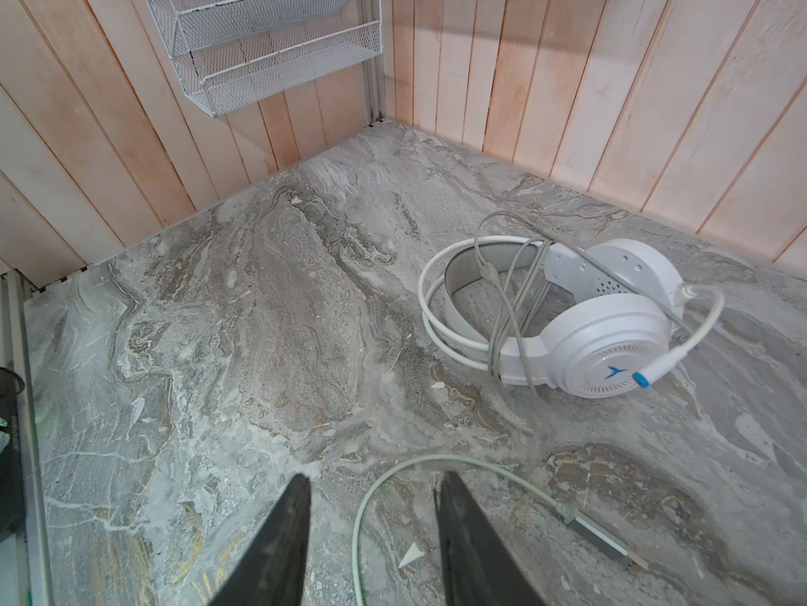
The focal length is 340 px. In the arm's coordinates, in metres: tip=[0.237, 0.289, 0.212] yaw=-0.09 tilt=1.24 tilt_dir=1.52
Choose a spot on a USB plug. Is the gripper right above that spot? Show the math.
USB plug: pixel (603, 538)
Going straight down, the gripper lands at: (402, 583)
Error right in the image: about 0.146 m
Error up in the image: about 0.021 m
Image right, in the arm's axes = (cos(yaw), sin(yaw)) = (cos(-0.09), sin(-0.09)) = (0.996, -0.090)
Image up, in the arm's axes = (-sin(yaw), cos(yaw)) = (0.090, 0.996)
Move = error right * image right + error up * image up = 0.146 * (0.996, -0.090) + 0.021 * (0.090, 0.996) = (0.147, 0.008) m
Goal = tip + move = (0.237, 0.289) + (0.147, 0.008) = (0.384, 0.297) m
Distance to move = sqrt(0.147^2 + 0.008^2) = 0.147 m
Lined up (within 0.02 m)? 0.147 >= 0.02, so no
